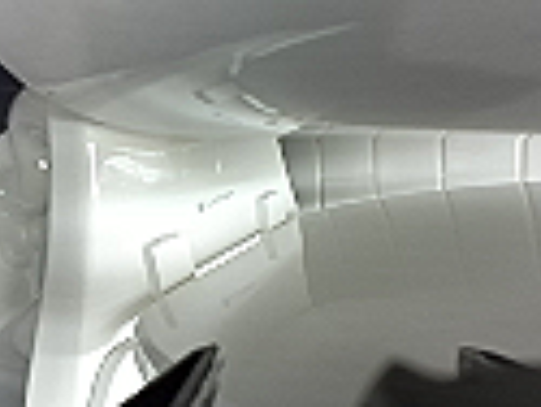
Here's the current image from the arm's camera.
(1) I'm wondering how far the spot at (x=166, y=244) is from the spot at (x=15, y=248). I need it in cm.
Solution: They're about 37.4cm apart.
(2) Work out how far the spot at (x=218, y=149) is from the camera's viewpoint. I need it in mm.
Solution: Roughly 368mm from the viewpoint.
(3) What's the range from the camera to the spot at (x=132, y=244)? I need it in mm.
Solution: It's about 279mm away.
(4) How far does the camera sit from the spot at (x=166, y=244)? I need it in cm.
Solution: Looks like 30.1cm.
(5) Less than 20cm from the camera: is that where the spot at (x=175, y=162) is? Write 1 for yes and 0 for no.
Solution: 0
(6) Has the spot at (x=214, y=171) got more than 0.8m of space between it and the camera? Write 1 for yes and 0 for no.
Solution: 0
